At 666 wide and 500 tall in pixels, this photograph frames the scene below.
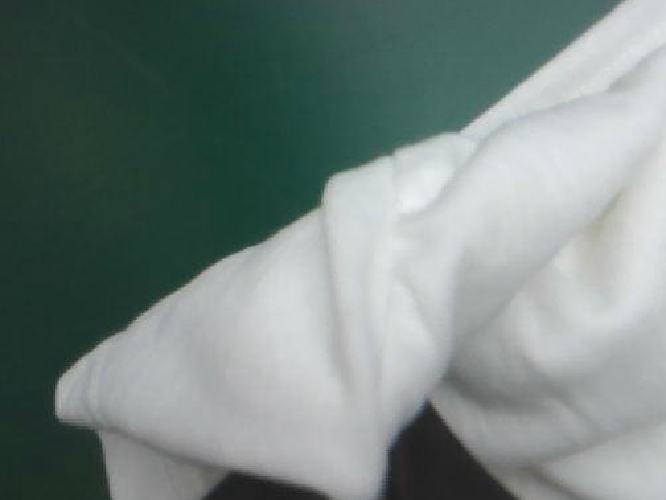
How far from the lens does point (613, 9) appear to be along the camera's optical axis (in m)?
0.155

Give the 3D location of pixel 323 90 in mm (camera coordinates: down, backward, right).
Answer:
(-43, -174, -3)

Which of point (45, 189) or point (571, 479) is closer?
point (571, 479)

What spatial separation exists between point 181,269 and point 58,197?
45 mm

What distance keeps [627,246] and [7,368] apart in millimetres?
166

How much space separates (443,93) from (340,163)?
3.2cm

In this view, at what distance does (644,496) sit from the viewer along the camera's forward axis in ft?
0.391

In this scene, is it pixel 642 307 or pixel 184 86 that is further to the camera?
pixel 184 86

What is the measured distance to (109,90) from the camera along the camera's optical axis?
0.628 ft

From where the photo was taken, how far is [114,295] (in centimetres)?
18.4

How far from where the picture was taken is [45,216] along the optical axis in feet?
0.632

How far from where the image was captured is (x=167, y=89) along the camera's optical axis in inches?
7.30

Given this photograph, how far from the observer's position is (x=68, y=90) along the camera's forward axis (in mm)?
195

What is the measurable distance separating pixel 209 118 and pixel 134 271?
0.155ft

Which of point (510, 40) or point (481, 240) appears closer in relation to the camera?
point (481, 240)

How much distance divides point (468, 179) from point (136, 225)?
0.343ft

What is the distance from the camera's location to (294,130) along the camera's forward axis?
0.573 feet

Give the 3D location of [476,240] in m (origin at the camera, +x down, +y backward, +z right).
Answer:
(-0.002, -0.111, 0.025)

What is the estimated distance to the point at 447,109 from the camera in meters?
0.165

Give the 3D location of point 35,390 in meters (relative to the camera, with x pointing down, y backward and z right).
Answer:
(0.039, -0.188, -0.083)

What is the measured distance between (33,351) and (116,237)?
40 mm
